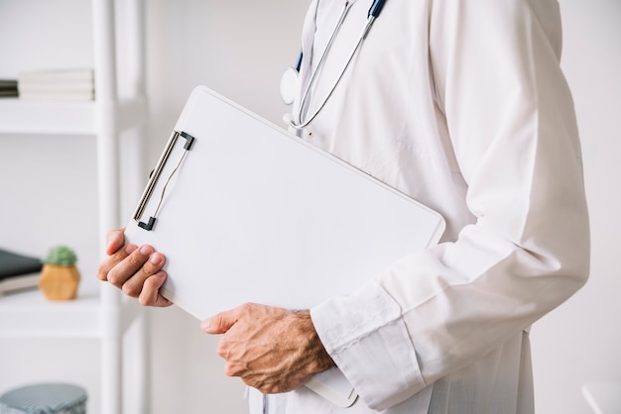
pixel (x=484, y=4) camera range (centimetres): 104.6
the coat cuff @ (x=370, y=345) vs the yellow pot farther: yellow pot
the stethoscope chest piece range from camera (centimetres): 128.4
